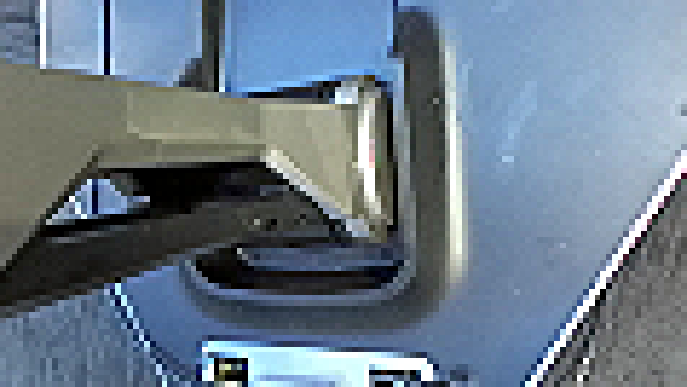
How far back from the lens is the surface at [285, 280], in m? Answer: 0.456 metres
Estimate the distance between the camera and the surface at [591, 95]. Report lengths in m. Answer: 0.376 metres
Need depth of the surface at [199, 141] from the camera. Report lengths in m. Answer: 0.219 metres
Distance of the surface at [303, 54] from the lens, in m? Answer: 0.480 metres
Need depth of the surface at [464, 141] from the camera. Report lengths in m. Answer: 0.403 metres
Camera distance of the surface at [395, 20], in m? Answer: 0.425 metres
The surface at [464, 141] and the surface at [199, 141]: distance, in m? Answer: 0.241 metres
